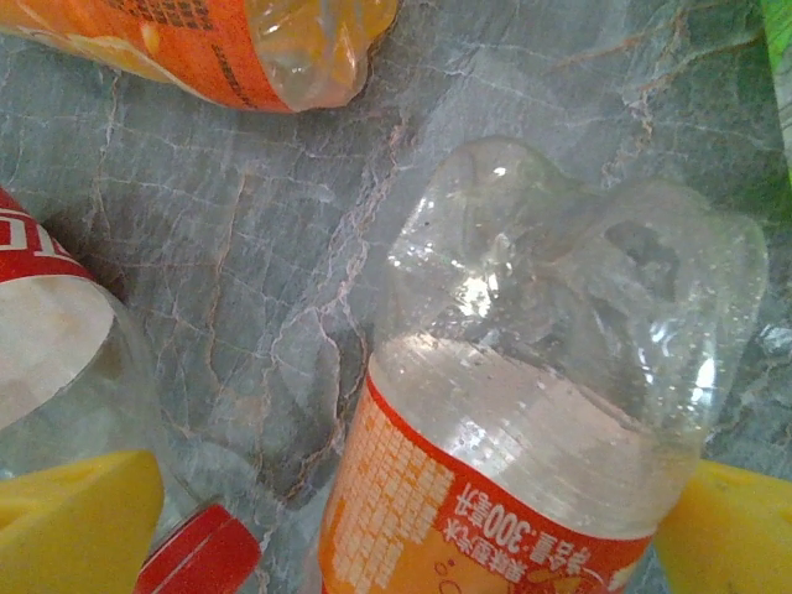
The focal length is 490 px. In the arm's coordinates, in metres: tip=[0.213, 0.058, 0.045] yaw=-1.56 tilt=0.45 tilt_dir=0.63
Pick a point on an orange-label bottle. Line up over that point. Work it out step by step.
Orange-label bottle: pixel (416, 522)
Going straight down, the gripper lands at: (402, 474)
Error right in the image: about 0.007 m
Error up in the image: about 0.002 m
Image right, in the arm's axes = (cos(yaw), sin(yaw)) = (cos(-1.56), sin(-1.56)) = (0.011, -1.000)
Image up, in the arm's axes = (-sin(yaw), cos(yaw)) = (1.000, 0.011)
Move = error right * image right + error up * image up = 0.007 * (0.011, -1.000) + 0.002 * (1.000, 0.011) = (0.002, -0.007) m
New position = tip + move = (0.213, 0.058) + (0.002, -0.007) = (0.215, 0.051) m
Distance to move = sqrt(0.002^2 + (-0.007)^2) = 0.007 m
Lined up already (within 0.02 m)? 0.007 < 0.02, so yes
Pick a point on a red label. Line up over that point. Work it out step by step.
Red label: pixel (31, 253)
Going straight down, the gripper lands at: (402, 474)
Error right in the image: about -0.092 m
Error up in the image: about 0.043 m
Image right, in the arm's axes = (cos(yaw), sin(yaw)) = (cos(-1.56), sin(-1.56)) = (0.011, -1.000)
Image up, in the arm's axes = (-sin(yaw), cos(yaw)) = (1.000, 0.011)
Move = error right * image right + error up * image up = -0.092 * (0.011, -1.000) + 0.043 * (1.000, 0.011) = (0.042, 0.092) m
New position = tip + move = (0.213, 0.058) + (0.042, 0.092) = (0.255, 0.150) m
Distance to move = sqrt(0.042^2 + 0.092^2) = 0.101 m
Lined up already (within 0.02 m)? 0.101 >= 0.02, so no
